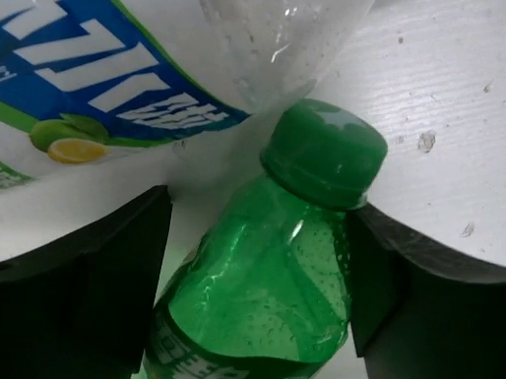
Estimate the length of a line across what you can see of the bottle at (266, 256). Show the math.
Actual size ~ 4.3 cm
Edge pixels: (217, 223), (348, 312)
Size in the image = sqrt((348 - 217)**2 + (312 - 223)**2) = 158 px
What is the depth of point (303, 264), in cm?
9.9
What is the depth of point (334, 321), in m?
0.10
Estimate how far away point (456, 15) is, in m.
0.12
